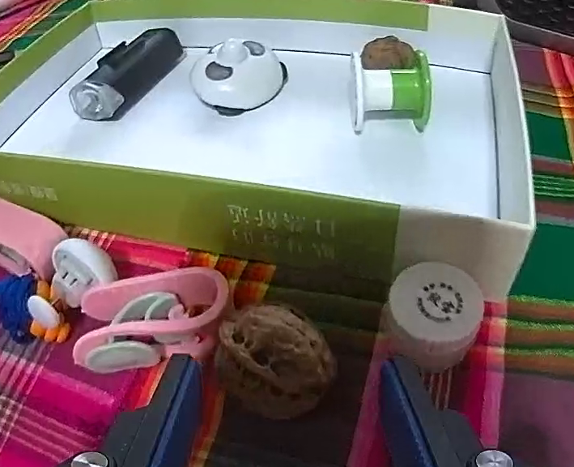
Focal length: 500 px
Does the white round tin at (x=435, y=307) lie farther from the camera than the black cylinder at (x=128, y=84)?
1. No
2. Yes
1. No
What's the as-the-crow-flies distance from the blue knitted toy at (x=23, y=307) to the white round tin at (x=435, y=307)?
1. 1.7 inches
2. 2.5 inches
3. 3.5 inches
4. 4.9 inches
4. 4.9 inches
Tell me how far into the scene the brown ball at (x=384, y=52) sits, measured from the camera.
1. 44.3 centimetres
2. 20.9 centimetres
2. 20.9 centimetres
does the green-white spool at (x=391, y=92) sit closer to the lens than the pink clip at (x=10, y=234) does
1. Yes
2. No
2. No
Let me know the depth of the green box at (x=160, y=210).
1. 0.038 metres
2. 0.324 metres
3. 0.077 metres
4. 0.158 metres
4. 0.158 metres
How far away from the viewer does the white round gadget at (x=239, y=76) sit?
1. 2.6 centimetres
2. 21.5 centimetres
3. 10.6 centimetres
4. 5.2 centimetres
2. 21.5 centimetres
